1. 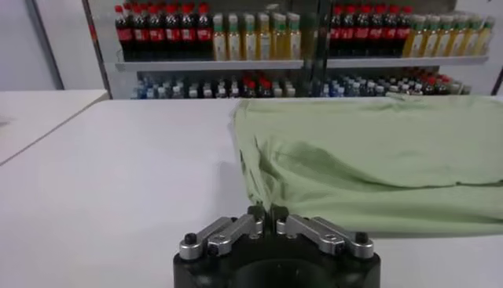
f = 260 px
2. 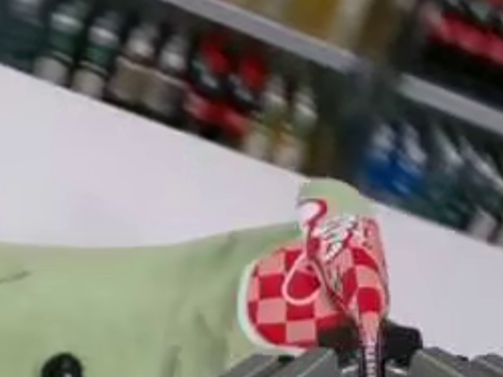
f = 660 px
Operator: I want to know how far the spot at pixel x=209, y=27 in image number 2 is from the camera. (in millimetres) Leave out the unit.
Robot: 1461
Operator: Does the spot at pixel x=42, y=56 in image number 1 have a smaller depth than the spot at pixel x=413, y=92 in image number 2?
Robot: no
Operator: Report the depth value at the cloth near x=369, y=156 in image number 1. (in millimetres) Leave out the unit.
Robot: 315
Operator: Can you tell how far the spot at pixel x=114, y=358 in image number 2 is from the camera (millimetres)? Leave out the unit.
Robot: 317
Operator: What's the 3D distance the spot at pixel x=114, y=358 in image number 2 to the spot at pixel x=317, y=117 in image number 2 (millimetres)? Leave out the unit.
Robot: 1126
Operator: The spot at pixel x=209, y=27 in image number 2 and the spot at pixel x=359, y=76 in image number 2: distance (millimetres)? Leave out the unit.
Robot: 381
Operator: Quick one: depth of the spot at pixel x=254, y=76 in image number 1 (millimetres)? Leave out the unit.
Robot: 1414
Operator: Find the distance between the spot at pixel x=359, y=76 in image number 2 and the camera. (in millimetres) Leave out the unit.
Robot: 1272
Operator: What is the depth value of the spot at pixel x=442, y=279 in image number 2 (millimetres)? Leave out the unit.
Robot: 495
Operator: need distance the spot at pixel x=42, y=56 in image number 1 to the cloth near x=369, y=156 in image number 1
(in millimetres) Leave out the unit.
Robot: 2172
